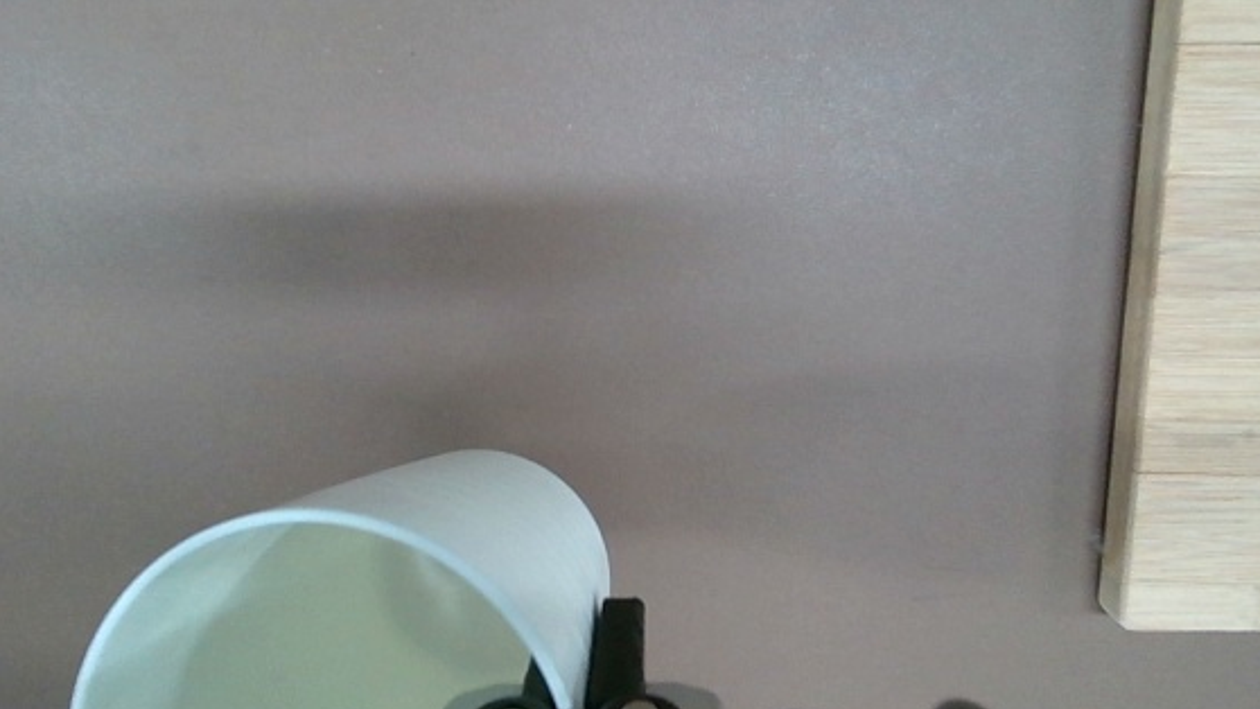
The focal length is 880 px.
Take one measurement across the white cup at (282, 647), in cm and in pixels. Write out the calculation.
Real size ~ 7.6 cm
Edges: (87, 653), (591, 639)
Apparent size = sqrt((591 - 87)**2 + (653 - 639)**2) = 504 px
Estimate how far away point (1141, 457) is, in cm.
27.3
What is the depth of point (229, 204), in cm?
27.5
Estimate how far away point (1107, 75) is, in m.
0.267
